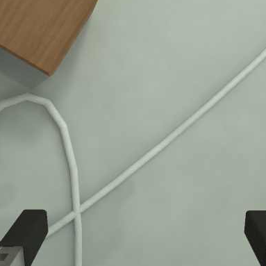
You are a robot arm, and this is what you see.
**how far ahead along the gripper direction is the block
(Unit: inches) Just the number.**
1.4

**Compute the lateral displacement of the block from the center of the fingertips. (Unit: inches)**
1.9 to the left

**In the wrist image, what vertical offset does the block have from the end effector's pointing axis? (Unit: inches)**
2.8 up

